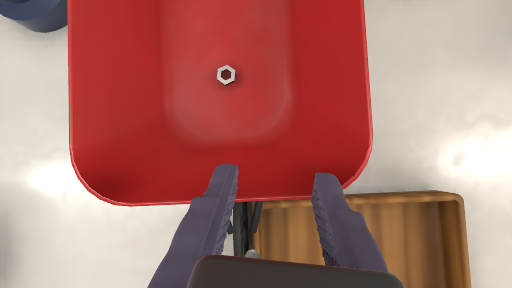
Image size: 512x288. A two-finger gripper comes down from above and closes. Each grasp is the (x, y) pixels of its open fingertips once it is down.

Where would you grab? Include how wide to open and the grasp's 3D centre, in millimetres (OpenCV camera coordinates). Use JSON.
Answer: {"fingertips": [[207, 86], [247, 68]], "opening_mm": 41, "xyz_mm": [-26, -61, 293]}

